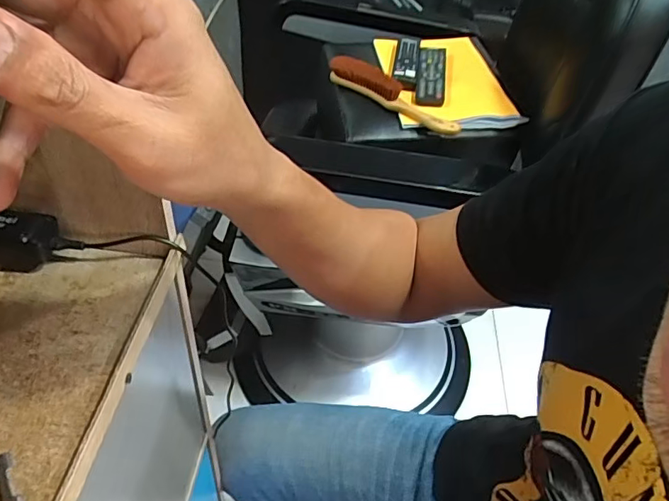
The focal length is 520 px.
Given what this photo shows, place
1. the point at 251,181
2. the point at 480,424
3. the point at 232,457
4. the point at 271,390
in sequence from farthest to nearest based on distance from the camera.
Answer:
1. the point at 271,390
2. the point at 232,457
3. the point at 480,424
4. the point at 251,181

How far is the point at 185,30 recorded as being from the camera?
185 millimetres

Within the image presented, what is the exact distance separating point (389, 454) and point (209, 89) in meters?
0.524

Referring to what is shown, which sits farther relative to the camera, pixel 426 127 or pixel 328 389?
pixel 328 389

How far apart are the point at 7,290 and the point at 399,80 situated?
0.691 m

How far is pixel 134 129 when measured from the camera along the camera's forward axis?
18.2cm

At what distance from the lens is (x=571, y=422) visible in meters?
0.324

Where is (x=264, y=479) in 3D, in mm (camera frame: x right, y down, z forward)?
(-92, 301, 679)

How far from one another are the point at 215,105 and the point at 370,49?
91.5cm

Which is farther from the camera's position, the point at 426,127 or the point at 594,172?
the point at 426,127

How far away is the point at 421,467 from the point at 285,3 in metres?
0.893

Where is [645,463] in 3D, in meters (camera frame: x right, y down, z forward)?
(0.154, 0.105, 0.256)

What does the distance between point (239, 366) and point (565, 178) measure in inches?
41.04

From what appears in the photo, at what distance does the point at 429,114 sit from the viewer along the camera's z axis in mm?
811

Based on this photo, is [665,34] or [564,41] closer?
[665,34]

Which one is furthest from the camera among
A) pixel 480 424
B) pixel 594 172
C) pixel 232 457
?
pixel 232 457

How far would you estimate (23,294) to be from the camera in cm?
37.5

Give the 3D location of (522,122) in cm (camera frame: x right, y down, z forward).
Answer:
(30.2, -20.7, 82.9)

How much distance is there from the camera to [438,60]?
36.57 inches

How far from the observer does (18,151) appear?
0.208m

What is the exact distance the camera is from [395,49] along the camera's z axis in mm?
1000

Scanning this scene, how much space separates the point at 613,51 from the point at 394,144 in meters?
0.318

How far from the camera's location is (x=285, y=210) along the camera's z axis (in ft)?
0.888
